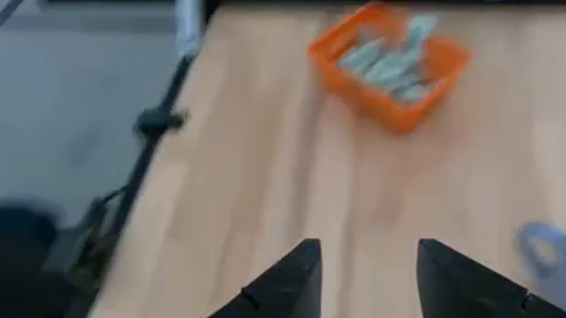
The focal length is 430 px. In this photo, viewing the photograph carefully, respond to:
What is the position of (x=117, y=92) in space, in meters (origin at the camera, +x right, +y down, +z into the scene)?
(-0.660, -0.266, 1.830)

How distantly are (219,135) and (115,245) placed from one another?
160mm

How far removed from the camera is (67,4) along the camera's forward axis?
2.347 ft

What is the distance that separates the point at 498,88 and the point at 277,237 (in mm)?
311

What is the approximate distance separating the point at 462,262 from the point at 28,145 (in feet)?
6.258

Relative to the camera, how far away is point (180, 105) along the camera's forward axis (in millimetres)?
542

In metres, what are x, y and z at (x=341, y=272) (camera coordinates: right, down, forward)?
(0.053, 0.102, 0.382)

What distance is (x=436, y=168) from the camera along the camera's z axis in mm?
434

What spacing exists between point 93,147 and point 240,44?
4.075 feet

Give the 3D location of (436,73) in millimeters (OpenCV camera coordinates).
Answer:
(178, -99, 492)

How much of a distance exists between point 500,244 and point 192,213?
29.9 cm

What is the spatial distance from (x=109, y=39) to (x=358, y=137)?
6.181ft

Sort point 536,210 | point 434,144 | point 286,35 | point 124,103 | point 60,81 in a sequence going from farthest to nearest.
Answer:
1. point 60,81
2. point 124,103
3. point 286,35
4. point 434,144
5. point 536,210

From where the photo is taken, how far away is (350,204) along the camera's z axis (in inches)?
16.66

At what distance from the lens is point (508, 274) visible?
35.6cm

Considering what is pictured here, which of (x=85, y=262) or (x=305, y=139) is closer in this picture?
(x=85, y=262)

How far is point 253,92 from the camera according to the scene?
21.18 inches

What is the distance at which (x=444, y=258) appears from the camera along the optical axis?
0.088 m

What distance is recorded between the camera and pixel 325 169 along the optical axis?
45.3 cm

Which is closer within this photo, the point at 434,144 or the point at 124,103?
the point at 434,144

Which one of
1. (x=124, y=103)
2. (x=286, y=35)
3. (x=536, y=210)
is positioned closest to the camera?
(x=536, y=210)

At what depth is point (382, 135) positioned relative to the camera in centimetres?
47.0
